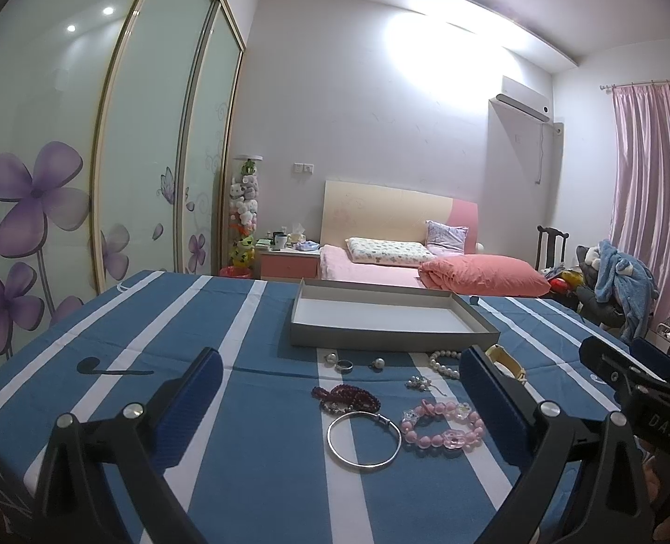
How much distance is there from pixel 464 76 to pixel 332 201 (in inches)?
75.75

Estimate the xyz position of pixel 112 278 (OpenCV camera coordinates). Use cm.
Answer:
(-89.3, 2.6, 89.1)

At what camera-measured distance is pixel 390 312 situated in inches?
20.91

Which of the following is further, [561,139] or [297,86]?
[561,139]

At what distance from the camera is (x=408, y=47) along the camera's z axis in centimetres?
206.6

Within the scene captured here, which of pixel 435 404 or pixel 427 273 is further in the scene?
pixel 427 273

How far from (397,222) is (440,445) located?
2.332 meters

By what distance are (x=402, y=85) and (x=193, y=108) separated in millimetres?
1846

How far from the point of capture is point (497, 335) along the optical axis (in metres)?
0.393

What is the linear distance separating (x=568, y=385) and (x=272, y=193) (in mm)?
2384

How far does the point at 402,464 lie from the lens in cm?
20.3

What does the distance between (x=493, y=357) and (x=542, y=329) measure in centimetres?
27.0

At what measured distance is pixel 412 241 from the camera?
97.57 inches

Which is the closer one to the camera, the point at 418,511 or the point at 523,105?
the point at 418,511

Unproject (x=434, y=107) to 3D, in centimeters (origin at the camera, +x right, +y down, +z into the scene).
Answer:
(93.0, -154.9, 226.1)

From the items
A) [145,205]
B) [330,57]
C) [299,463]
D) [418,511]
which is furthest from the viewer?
[330,57]

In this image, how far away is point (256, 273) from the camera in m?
2.260

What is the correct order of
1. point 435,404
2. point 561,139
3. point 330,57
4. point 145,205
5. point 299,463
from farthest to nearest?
point 561,139, point 330,57, point 145,205, point 435,404, point 299,463

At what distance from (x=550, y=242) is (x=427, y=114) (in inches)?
68.38

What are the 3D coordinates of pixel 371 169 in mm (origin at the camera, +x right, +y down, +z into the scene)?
(313, -895, 2372)

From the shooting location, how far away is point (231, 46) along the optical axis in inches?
64.78

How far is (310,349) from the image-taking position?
1.247 ft

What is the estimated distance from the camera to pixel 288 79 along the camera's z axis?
208.3cm
